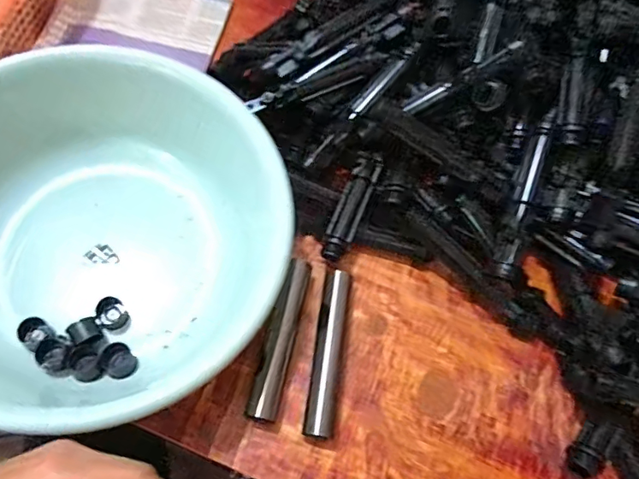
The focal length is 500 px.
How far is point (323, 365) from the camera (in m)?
0.41
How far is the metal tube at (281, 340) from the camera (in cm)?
42.0
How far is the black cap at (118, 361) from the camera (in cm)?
40.7
